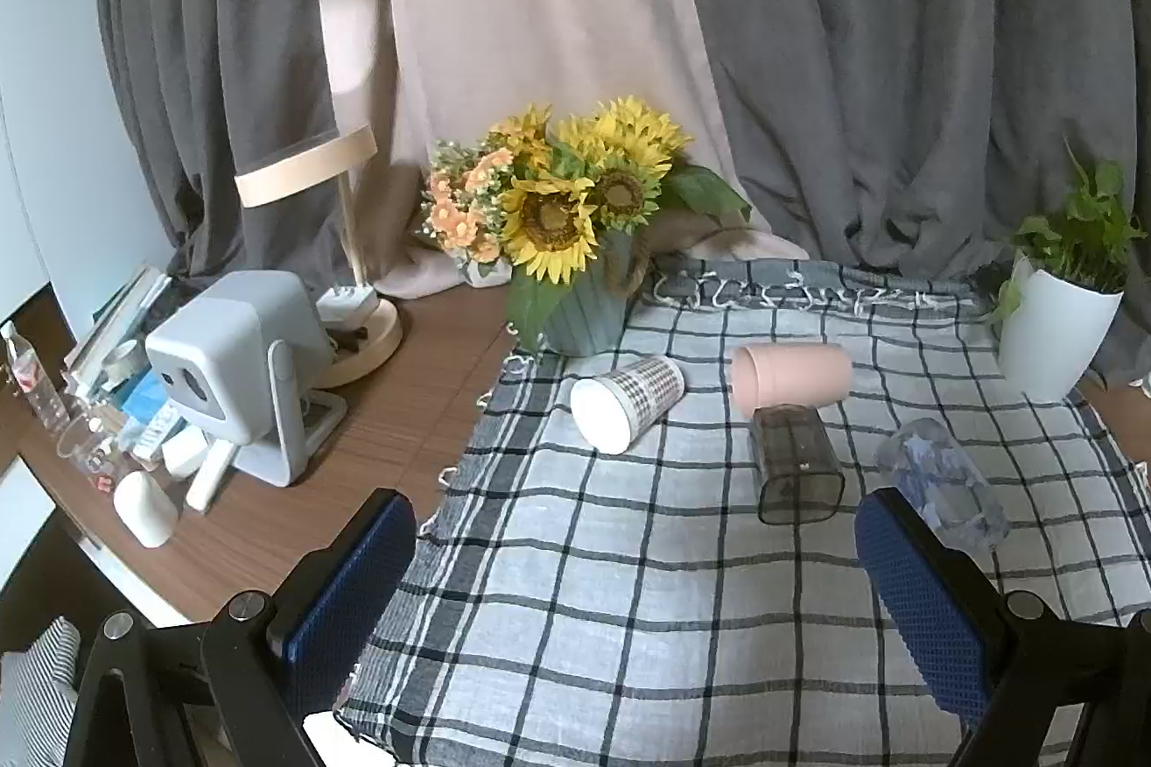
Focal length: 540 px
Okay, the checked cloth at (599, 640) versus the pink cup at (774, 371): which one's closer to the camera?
The checked cloth.
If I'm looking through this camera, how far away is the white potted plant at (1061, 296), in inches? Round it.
~16 in.
